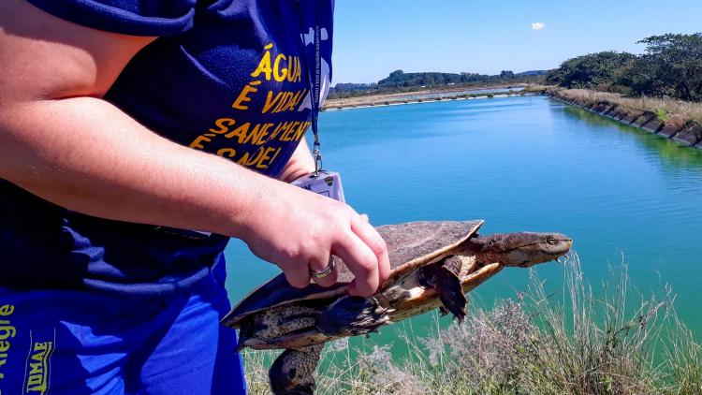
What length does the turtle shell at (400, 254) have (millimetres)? roughly 290 millimetres
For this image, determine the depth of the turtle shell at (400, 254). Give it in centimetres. roughly 92 centimetres
